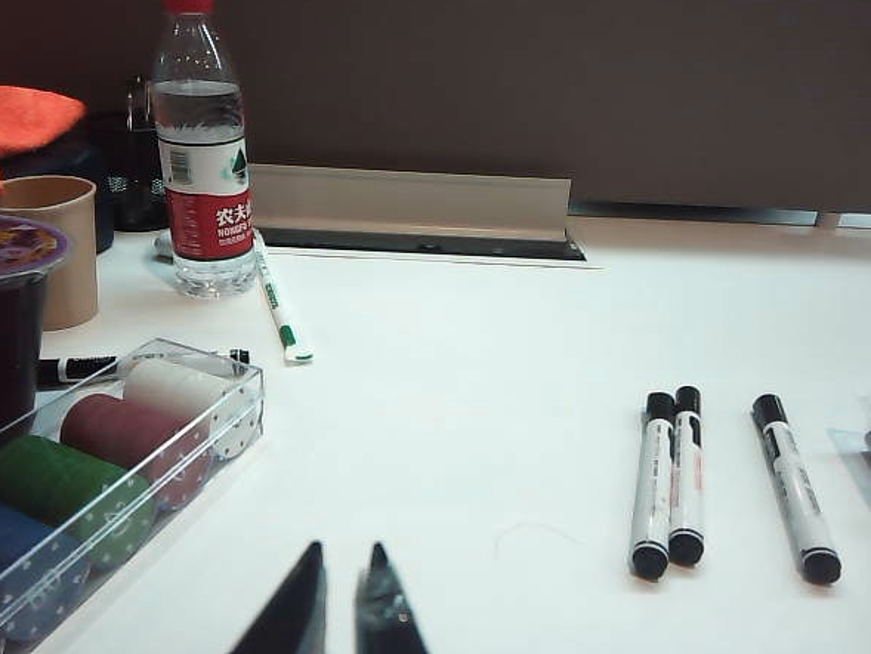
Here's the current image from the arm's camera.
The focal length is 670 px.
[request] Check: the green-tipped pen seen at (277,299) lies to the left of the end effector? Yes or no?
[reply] yes
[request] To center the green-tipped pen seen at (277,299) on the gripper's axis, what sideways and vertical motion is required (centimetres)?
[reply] It's 9.9 cm left and 17.4 cm down.
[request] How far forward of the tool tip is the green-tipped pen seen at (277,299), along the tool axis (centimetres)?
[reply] 39.3 cm more.
